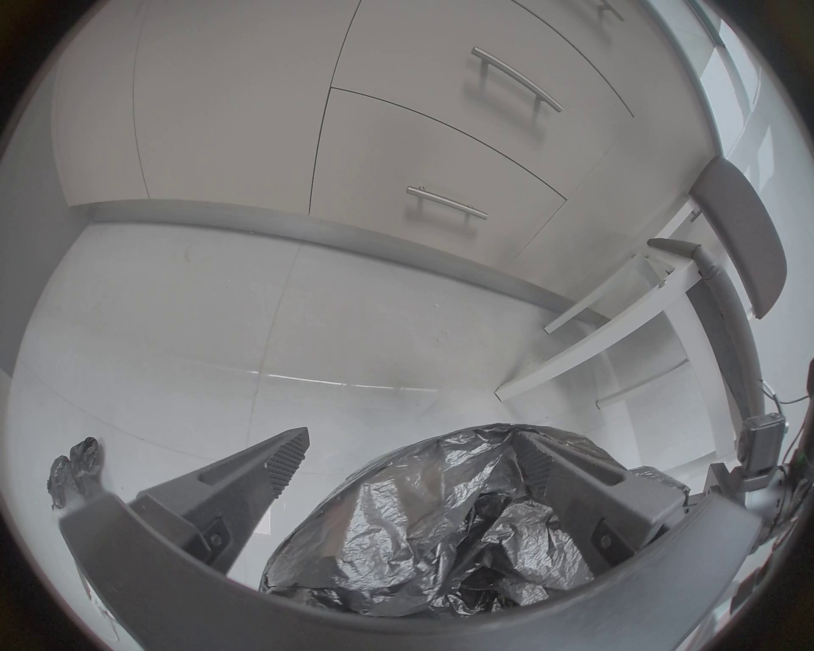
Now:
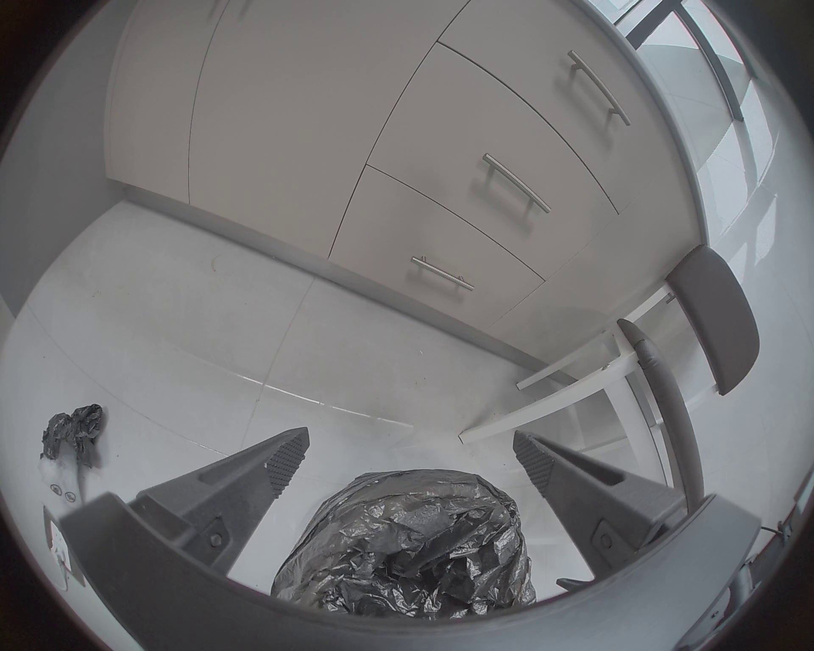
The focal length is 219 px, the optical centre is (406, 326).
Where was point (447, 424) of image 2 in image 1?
[480, 381]
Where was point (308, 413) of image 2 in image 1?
[317, 396]
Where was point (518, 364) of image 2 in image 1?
[543, 306]
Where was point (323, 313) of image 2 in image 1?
[317, 280]
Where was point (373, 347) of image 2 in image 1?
[381, 308]
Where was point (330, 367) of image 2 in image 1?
[334, 338]
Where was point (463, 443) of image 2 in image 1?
[501, 400]
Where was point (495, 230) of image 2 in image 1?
[502, 141]
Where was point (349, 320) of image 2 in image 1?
[349, 282]
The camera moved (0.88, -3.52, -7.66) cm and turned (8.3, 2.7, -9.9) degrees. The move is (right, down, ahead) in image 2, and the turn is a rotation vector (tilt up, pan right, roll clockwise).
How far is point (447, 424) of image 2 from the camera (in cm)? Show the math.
Match in image 1: (480, 381)
Lens distortion: small
Corrected for the turn = (480, 381) rotated by (-8.3, -2.7, 9.9) degrees = (459, 427)
Shift in x = 459 - 447 = 12 px
Pixels from centre = 459 - 406 = 53 px
Depth = (focal length * move right - pixels from centre * move ahead) / shift = (219 * 0.88 - 53 * (-7.66)) / 12 = (192.72 - (-405.98)) / 12 = 598.7 / 12 = 49.9 cm
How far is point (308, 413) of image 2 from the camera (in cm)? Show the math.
Match in image 1: (317, 396)
Lens distortion: too large to triangulate
Depth ~ 37.1 cm
